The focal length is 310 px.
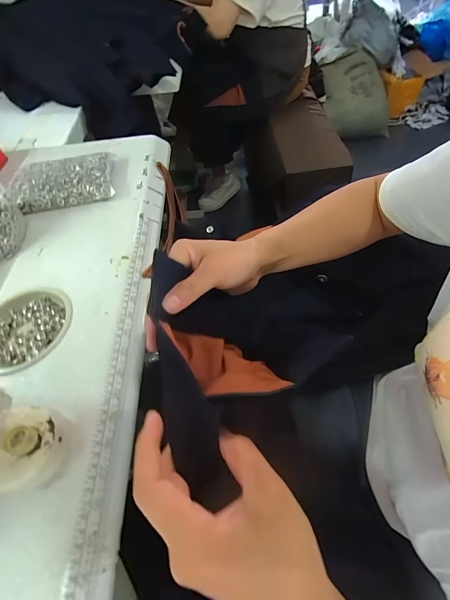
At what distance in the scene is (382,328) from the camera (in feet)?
1.351

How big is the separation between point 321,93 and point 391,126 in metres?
0.509

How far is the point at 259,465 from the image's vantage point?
0.208m

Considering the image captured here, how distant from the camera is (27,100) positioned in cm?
79.5

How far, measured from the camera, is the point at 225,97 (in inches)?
43.66

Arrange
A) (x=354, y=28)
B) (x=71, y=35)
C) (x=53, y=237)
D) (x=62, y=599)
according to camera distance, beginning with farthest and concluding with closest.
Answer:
1. (x=354, y=28)
2. (x=71, y=35)
3. (x=53, y=237)
4. (x=62, y=599)

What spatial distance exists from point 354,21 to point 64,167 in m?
1.882

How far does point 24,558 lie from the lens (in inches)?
11.85

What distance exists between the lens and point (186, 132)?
1470 mm

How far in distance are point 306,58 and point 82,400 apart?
1314 mm

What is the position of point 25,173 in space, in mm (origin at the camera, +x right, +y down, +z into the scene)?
(-356, -234, 578)

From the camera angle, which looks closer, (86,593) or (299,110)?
(86,593)

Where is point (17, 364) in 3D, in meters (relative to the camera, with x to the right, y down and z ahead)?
(-0.244, 0.072, 0.406)

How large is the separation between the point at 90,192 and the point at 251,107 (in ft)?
2.863

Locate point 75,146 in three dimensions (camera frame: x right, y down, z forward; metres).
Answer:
(-0.312, -0.331, 0.665)

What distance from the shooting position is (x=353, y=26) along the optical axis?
60.09 inches

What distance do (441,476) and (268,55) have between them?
4.258 ft

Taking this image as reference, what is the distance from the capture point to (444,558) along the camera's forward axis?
0.331 metres

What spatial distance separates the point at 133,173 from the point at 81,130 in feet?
1.024

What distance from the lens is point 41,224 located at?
0.543 m

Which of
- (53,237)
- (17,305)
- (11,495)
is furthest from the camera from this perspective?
(53,237)

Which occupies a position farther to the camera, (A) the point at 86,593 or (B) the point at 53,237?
(B) the point at 53,237

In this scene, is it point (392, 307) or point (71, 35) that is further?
point (71, 35)
